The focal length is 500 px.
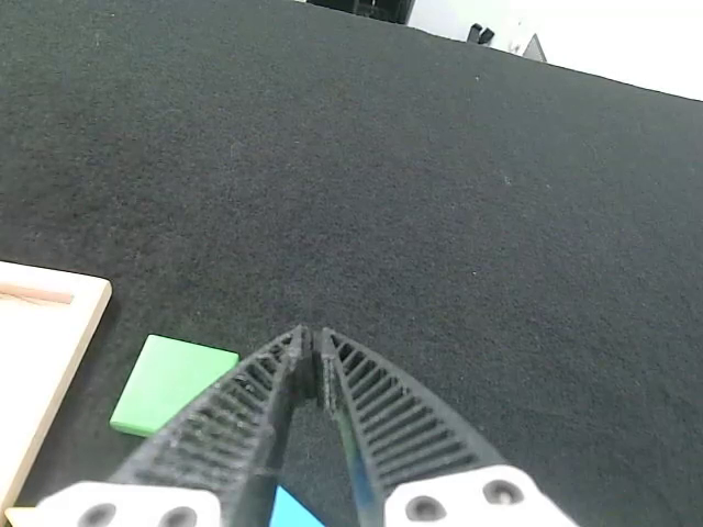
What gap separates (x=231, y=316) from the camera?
208 mm

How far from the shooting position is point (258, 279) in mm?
221

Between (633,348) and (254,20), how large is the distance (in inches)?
12.38

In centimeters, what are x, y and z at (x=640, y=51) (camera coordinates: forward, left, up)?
(73.1, -43.2, 30.0)

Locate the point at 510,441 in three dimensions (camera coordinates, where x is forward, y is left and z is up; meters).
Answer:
(0.199, -0.066, -0.074)

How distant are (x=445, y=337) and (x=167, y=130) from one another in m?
0.18

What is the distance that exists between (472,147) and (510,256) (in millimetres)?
86

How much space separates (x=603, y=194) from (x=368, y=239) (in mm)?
160

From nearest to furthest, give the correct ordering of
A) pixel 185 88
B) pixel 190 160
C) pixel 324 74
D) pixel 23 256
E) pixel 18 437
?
pixel 18 437 → pixel 23 256 → pixel 190 160 → pixel 185 88 → pixel 324 74

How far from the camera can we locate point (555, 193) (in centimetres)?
29.5

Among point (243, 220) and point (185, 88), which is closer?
point (243, 220)

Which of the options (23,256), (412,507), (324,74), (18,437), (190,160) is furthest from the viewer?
(324,74)

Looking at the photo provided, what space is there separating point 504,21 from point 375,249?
2.267 ft

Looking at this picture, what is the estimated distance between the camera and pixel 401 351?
213mm

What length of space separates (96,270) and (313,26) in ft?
0.81

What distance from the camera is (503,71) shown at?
0.39 metres

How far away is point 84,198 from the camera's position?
9.03 inches

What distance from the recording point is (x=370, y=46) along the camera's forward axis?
0.37 m

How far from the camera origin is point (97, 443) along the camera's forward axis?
0.17 m

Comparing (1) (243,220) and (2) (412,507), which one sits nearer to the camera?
(2) (412,507)

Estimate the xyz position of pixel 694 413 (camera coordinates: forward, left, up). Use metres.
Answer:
(0.224, -0.157, -0.071)

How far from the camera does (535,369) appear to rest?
8.70 inches

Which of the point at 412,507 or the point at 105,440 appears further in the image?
the point at 105,440
